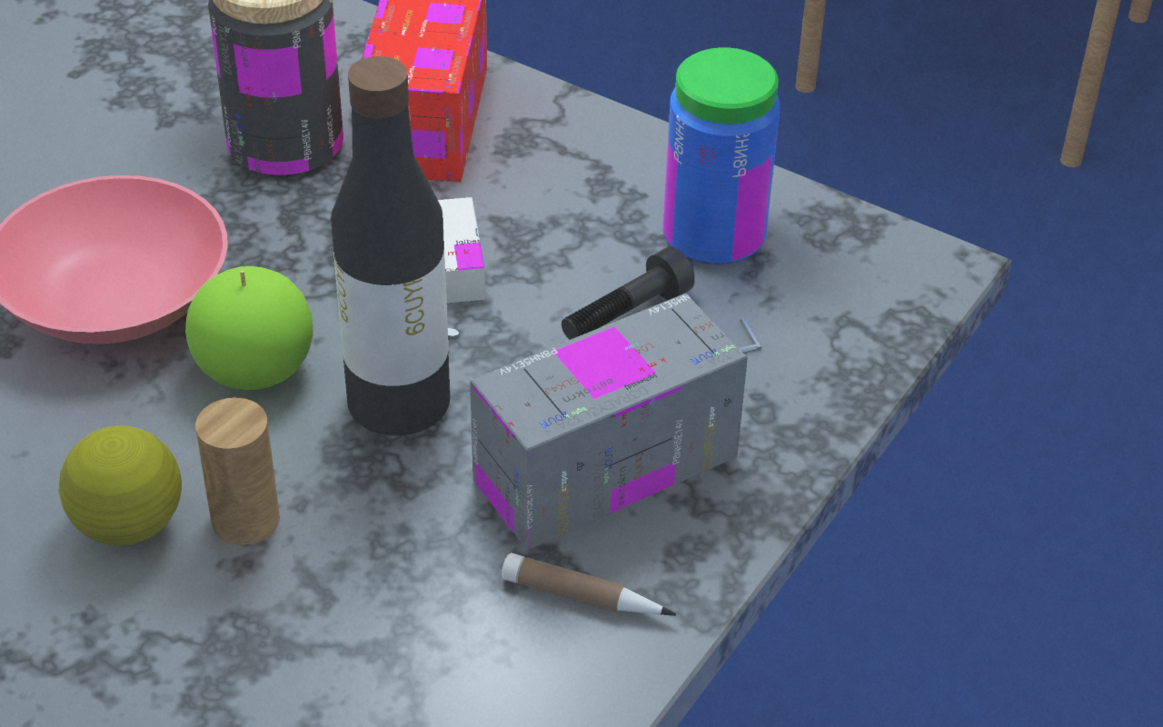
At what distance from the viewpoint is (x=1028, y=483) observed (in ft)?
7.399

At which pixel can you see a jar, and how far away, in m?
[720, 154], 1.189 m

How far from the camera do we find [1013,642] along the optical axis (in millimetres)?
2090

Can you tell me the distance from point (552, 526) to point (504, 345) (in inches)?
6.20

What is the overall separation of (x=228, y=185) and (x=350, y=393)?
0.233 metres

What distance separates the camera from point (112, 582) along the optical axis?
1.062m

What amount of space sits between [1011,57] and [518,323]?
1.814 m

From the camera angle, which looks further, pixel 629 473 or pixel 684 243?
pixel 684 243

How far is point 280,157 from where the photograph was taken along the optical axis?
129.5 cm

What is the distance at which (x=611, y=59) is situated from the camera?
283.5 cm

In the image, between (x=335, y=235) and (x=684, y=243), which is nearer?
(x=335, y=235)

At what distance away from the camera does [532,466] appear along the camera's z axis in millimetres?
1039

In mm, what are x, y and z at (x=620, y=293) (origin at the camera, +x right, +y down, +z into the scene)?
(23, -42, 1203)

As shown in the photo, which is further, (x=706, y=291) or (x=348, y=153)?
(x=348, y=153)

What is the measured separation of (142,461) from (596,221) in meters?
0.368

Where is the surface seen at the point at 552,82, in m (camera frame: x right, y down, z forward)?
(-0.020, -0.196, 1.394)

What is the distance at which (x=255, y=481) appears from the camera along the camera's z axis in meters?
1.053

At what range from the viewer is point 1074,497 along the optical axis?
7.350ft

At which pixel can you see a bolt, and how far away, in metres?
(657, 280), 1.213 metres
